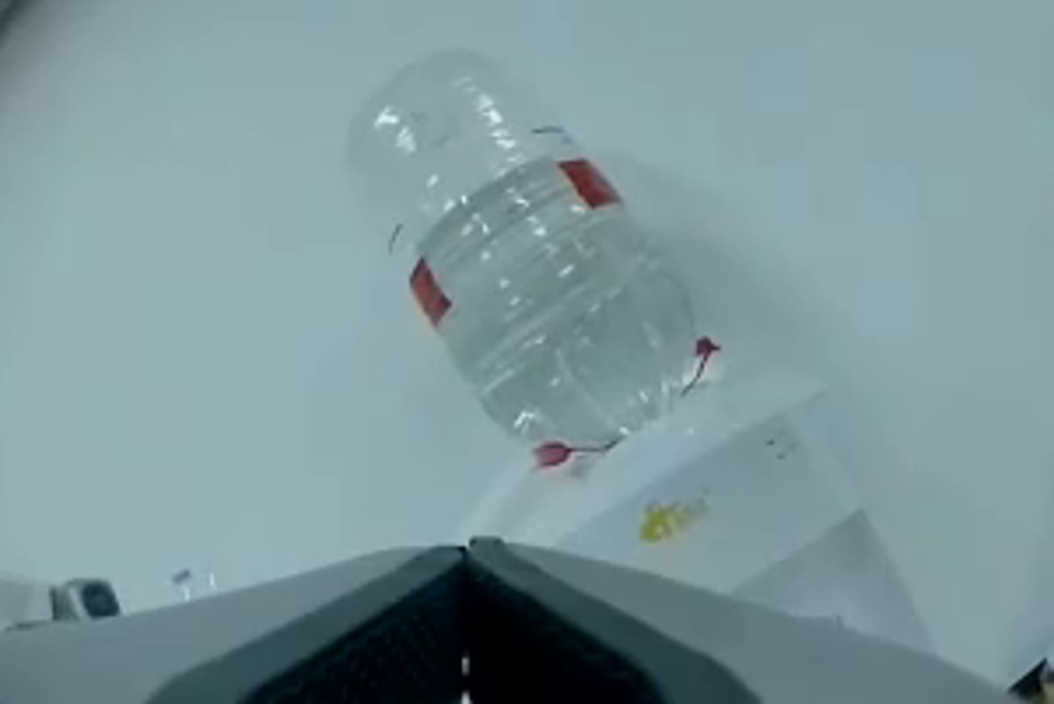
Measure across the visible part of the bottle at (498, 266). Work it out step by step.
Real size ≈ 22.1 cm
Opposite edges: (427, 319), (607, 186)
Apparent size = √((607 - 427)² + (319 - 186)²) = 224 px
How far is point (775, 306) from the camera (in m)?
0.67
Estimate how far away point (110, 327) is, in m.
0.99
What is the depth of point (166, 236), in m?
0.96
